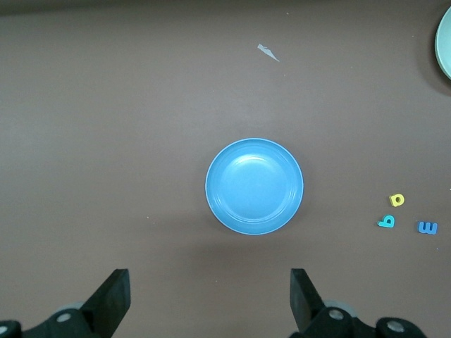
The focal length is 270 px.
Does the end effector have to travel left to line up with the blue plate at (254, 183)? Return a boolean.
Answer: False
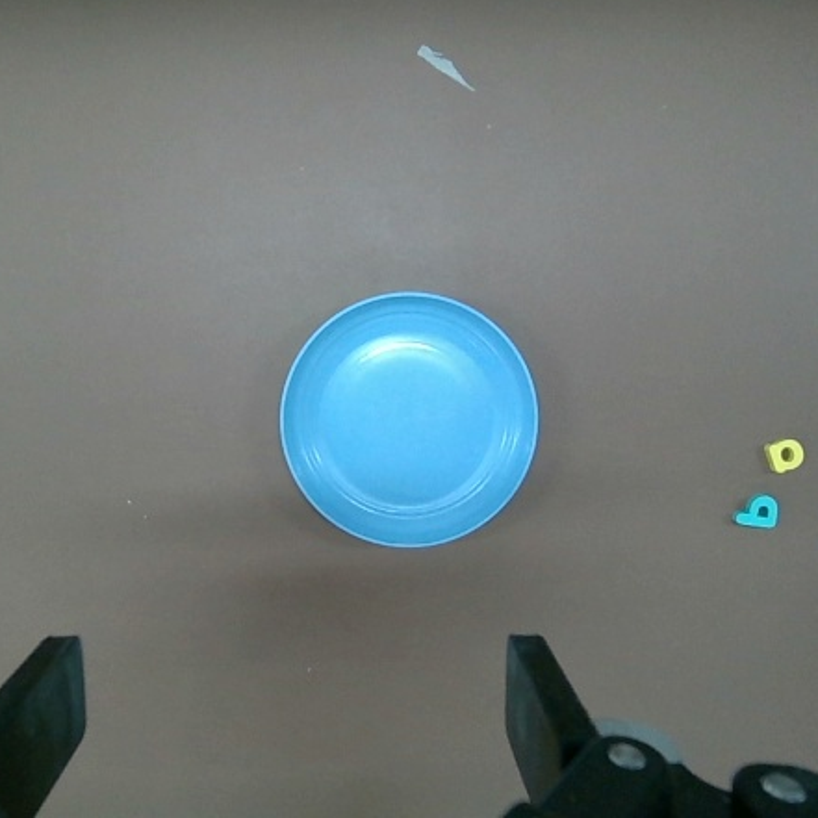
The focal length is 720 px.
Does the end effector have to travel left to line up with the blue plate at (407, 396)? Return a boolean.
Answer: False
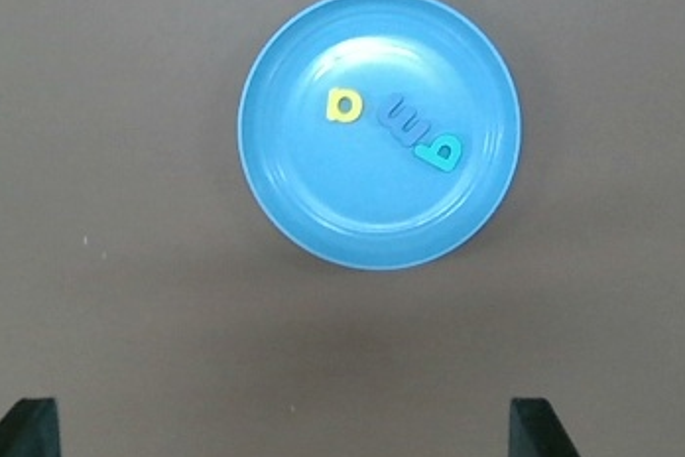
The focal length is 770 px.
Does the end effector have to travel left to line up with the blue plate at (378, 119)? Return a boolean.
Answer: False
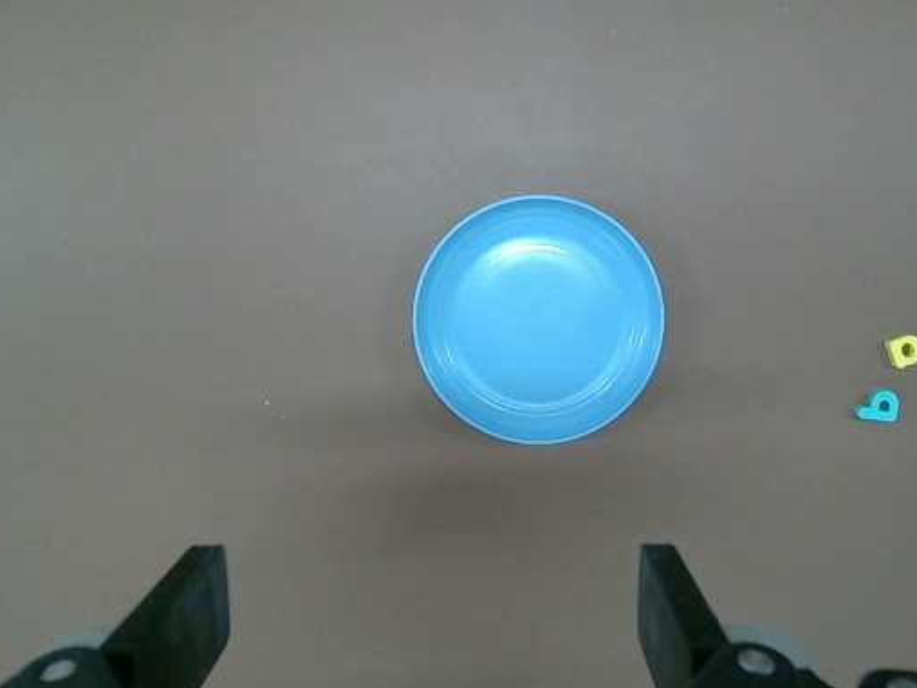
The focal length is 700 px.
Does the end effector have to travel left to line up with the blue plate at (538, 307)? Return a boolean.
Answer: False
